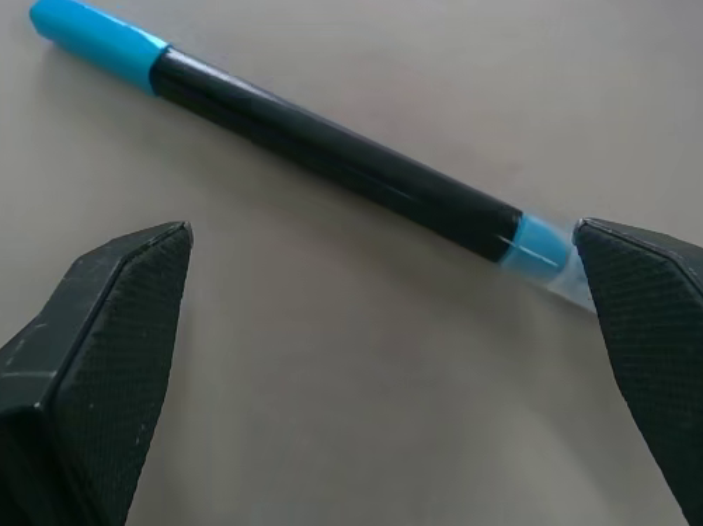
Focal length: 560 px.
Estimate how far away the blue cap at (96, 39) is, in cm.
12.3
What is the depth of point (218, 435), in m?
0.093
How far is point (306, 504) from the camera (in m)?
0.090
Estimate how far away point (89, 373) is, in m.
0.061
